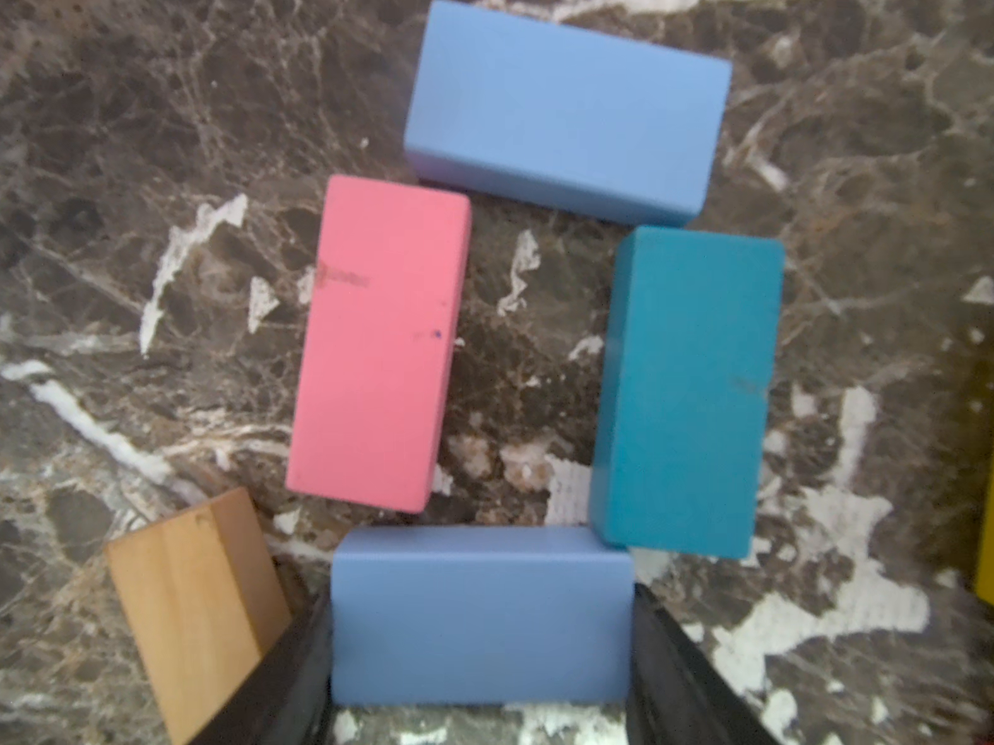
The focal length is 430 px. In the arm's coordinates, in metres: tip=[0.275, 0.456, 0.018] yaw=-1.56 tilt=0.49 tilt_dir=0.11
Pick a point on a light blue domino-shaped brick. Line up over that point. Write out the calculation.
Light blue domino-shaped brick: at (480, 617)
Going straight down, the gripper lands at: (482, 610)
Error right in the picture ≈ 0.000 m
Error up in the picture ≈ 0.004 m
Picture right, in the arm's axes = (cos(yaw), sin(yaw)) = (cos(-1.56), sin(-1.56)) = (0.011, -1.000)
Picture up, in the arm's axes = (-sin(yaw), cos(yaw)) = (1.000, 0.011)
Move = error right × picture right + error up × picture up = 0.000 × (0.011, -1.000) + 0.004 × (1.000, 0.011) = (0.004, 0.000) m
New position = tip + move = (0.275, 0.456) + (0.004, 0.000) = (0.279, 0.456) m
Distance to move = √(0.004² + 0.000²) = 0.004 m
Lined up before the move (within 0.02 m)? 0.004 < 0.02, so yes
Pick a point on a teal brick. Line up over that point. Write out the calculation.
Teal brick: at (689, 393)
Going straight down, the gripper lands at: (482, 610)
Error right in the picture ≈ 0.041 m
Error up in the picture ≈ 0.047 m
Picture right, in the arm's axes = (cos(yaw), sin(yaw)) = (cos(-1.56), sin(-1.56)) = (0.011, -1.000)
Picture up, in the arm's axes = (-sin(yaw), cos(yaw)) = (1.000, 0.011)
Move = error right × picture right + error up × picture up = 0.041 × (0.011, -1.000) + 0.047 × (1.000, 0.011) = (0.047, -0.040) m
New position = tip + move = (0.275, 0.456) + (0.047, -0.040) = (0.322, 0.416) m
Distance to move = √(0.047² + (-0.040)²) = 0.062 m
Lined up before the move (within 0.02 m)? 0.062 ≥ 0.02, so no
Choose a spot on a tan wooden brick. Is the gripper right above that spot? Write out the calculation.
Tan wooden brick: at (194, 609)
Going straight down, the gripper lands at: (482, 610)
Error right in the picture ≈ -0.059 m
Error up in the picture ≈ 0.004 m
Picture right, in the arm's axes = (cos(yaw), sin(yaw)) = (cos(-1.56), sin(-1.56)) = (0.011, -1.000)
Picture up, in the arm's axes = (-sin(yaw), cos(yaw)) = (1.000, 0.011)
Move = error right × picture right + error up × picture up = -0.059 × (0.011, -1.000) + 0.004 × (1.000, 0.011) = (0.003, 0.059) m
New position = tip + move = (0.275, 0.456) + (0.003, 0.059) = (0.278, 0.515) m
Distance to move = √(0.003² + 0.059²) = 0.059 m
Lined up (within 0.02 m)? 0.059 ≥ 0.02, so no
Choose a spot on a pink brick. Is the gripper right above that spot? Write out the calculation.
Pink brick: at (377, 342)
Going straight down, the gripper lands at: (482, 610)
Error right in the picture ≈ -0.021 m
Error up in the picture ≈ 0.055 m
Picture right, in the arm's axes = (cos(yaw), sin(yaw)) = (cos(-1.56), sin(-1.56)) = (0.011, -1.000)
Picture up, in the arm's axes = (-sin(yaw), cos(yaw)) = (1.000, 0.011)
Move = error right × picture right + error up × picture up = -0.021 × (0.011, -1.000) + 0.055 × (1.000, 0.011) = (0.055, 0.022) m
New position = tip + move = (0.275, 0.456) + (0.055, 0.022) = (0.330, 0.478) m
Distance to move = √(0.055² + 0.022²) = 0.059 m
Lined up (within 0.02 m)? 0.059 ≥ 0.02, so no
